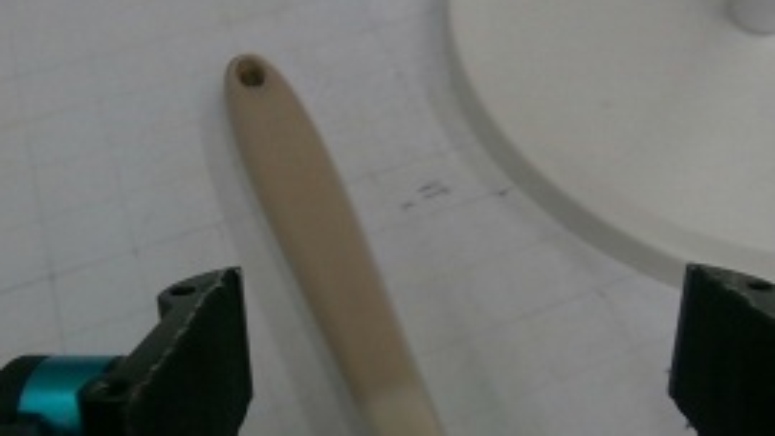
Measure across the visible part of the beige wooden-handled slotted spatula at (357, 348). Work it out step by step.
Physical span ≈ 1.8 cm
Edge pixels: (334, 359), (402, 330)
Apparent span = √((402 − 334)² + (359 − 330)²) = 74 px
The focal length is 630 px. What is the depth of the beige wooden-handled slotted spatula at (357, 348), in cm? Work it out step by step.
Distance from the camera = focal length × physical span ÷ apparent span = 630 × 1.8 ÷ 74 = 15.3 cm
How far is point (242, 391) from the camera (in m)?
0.104
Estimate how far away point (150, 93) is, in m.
0.202
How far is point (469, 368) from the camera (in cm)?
16.4
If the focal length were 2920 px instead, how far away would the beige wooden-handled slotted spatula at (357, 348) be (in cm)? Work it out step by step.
Distance from the camera = focal length × physical span ÷ apparent span = 2920 × 1.8 ÷ 74 = 71.0 cm
